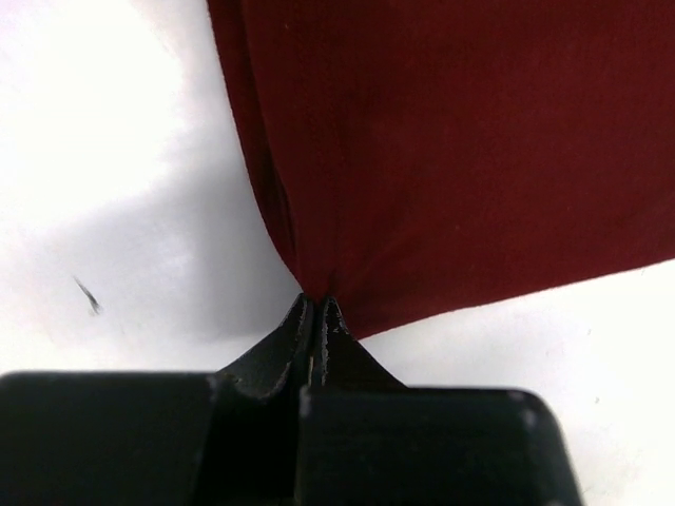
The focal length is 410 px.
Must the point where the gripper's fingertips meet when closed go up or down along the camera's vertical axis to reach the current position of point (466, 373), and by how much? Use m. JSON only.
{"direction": "down", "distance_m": 0.036}

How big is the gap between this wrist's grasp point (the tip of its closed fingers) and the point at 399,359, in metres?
0.049

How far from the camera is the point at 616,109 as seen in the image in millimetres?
144

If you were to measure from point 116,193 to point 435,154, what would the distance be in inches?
3.99

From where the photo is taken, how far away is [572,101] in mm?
140

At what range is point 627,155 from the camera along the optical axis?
0.153 meters

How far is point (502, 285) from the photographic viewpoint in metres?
0.168

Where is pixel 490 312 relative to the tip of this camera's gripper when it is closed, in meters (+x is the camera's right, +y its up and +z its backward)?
(0.072, -0.006, -0.025)

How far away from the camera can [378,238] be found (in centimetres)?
14.4

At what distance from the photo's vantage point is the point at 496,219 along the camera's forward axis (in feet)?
0.504

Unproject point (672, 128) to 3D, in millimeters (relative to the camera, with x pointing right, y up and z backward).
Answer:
(124, 47, -150)

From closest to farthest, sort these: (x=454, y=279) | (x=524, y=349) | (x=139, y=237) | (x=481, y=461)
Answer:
(x=481, y=461)
(x=139, y=237)
(x=454, y=279)
(x=524, y=349)

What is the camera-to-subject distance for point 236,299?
147mm

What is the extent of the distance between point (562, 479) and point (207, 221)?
0.121m

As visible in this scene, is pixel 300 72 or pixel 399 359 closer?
pixel 300 72

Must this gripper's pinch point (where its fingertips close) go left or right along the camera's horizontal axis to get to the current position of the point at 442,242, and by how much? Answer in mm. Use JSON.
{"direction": "right", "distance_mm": 45}

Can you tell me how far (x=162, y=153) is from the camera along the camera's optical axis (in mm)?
121

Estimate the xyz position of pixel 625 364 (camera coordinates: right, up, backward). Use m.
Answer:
(0.148, -0.055, -0.208)

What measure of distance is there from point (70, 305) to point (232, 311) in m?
0.052

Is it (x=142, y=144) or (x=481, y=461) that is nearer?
(x=481, y=461)

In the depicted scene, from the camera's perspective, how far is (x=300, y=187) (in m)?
0.132

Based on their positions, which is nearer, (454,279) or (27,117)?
(27,117)

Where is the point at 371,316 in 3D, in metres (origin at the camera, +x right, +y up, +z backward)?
(0.014, -0.023, -0.159)

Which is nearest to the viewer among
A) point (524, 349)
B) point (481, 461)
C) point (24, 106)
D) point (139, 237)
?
point (481, 461)

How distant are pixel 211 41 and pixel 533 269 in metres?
0.143

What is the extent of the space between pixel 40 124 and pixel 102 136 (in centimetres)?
1.5

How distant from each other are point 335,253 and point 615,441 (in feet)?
0.706
